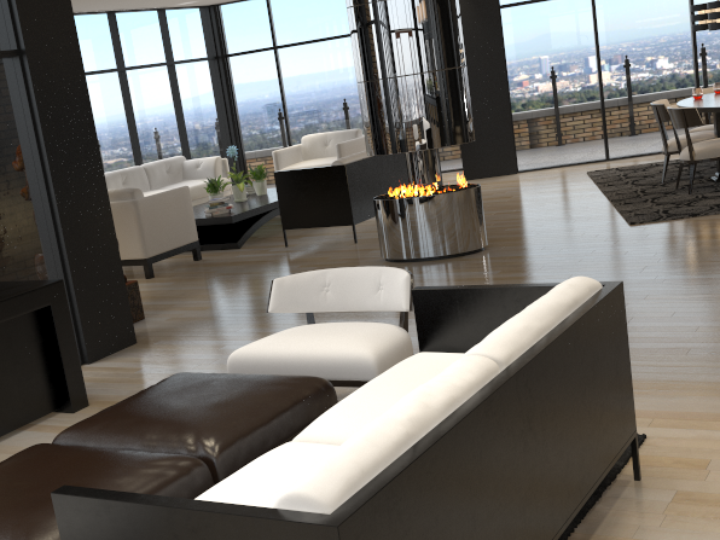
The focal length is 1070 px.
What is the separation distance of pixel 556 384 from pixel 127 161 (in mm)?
10761

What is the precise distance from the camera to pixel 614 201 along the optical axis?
1022cm

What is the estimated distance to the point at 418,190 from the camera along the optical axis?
8730 millimetres

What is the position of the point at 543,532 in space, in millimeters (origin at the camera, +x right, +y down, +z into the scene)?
(524, 754, 3087)

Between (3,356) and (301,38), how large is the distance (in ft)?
32.9

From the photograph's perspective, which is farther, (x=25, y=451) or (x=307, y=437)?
(x=25, y=451)

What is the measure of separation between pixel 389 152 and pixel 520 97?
5.27 meters

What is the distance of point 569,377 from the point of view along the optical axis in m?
3.32

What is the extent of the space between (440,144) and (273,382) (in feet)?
15.3

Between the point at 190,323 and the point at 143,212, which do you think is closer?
the point at 190,323

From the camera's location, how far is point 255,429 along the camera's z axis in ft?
12.5

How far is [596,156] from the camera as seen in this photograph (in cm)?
1347

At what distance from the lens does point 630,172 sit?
12.0 meters

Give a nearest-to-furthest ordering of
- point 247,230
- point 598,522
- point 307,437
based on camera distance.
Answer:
point 307,437
point 598,522
point 247,230

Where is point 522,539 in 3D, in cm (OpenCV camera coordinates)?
(45, 74, 295)

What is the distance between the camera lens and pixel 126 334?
23.6 ft

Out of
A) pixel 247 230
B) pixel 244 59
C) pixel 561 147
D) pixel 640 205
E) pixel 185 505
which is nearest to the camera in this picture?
pixel 185 505

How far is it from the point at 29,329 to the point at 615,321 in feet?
10.8

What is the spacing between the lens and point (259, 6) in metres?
14.8

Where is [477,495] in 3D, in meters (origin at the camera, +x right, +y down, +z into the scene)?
(0.30, 0.57, 2.70)

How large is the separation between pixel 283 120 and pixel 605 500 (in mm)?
11761

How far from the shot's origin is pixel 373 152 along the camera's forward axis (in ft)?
28.6

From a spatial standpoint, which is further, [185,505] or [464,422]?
[464,422]
